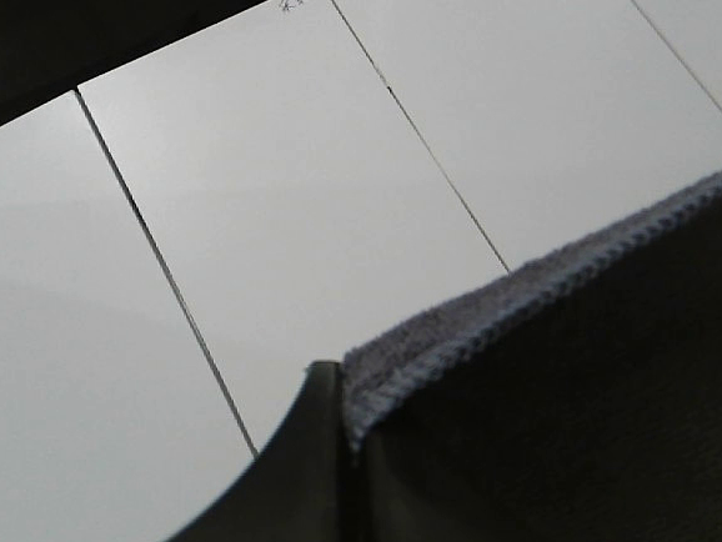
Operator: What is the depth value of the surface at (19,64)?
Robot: 2.083 meters.
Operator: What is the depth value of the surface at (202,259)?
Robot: 0.757 meters.
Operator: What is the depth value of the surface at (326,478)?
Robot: 0.079 meters.
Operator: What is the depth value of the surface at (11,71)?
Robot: 2.082 meters.
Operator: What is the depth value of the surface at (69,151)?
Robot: 0.794 meters.
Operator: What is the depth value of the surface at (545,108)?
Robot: 0.835 meters.
